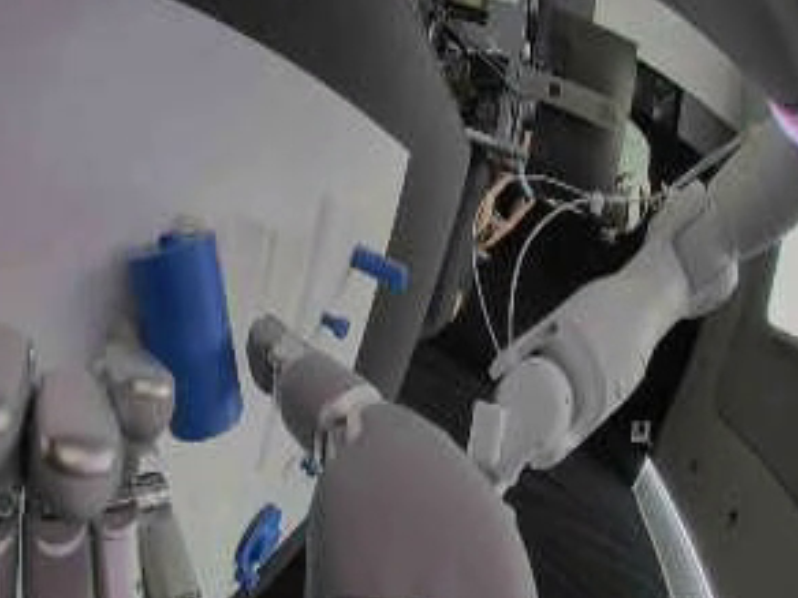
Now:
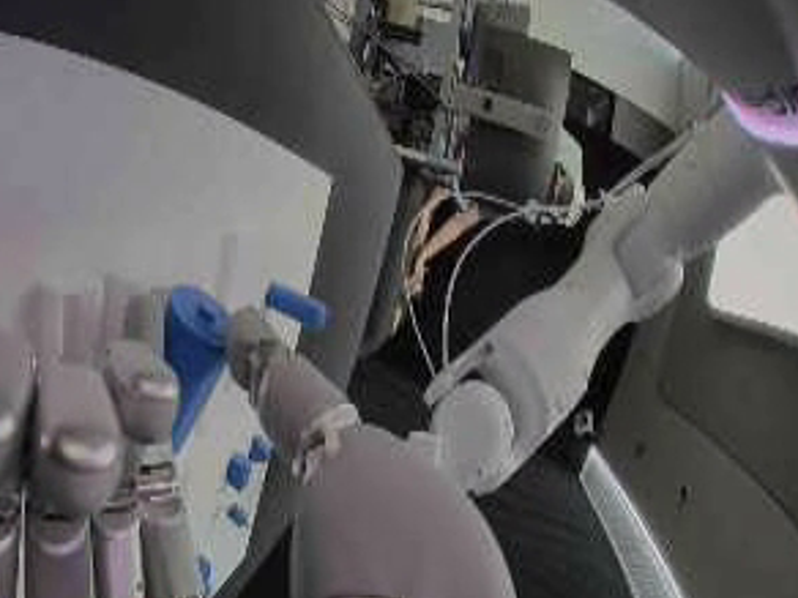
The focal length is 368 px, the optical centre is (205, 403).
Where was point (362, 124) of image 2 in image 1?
[433, 100]
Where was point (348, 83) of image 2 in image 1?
[422, 59]
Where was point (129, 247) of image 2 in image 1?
[240, 190]
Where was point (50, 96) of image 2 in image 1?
[183, 48]
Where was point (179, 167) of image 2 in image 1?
[281, 125]
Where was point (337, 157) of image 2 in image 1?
[411, 130]
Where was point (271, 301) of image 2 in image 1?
[357, 263]
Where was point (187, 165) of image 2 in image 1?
[288, 123]
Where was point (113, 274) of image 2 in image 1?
[225, 213]
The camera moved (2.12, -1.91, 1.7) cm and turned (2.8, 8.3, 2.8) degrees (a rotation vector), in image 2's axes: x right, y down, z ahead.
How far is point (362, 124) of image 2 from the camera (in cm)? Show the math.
Same point in image 1: (433, 100)
Lens distortion: too large to triangulate
Estimated depth ≈ 33.0 cm
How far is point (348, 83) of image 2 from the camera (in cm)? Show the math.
Same point in image 1: (422, 59)
Lens distortion: too large to triangulate
Estimated depth ≈ 27.4 cm
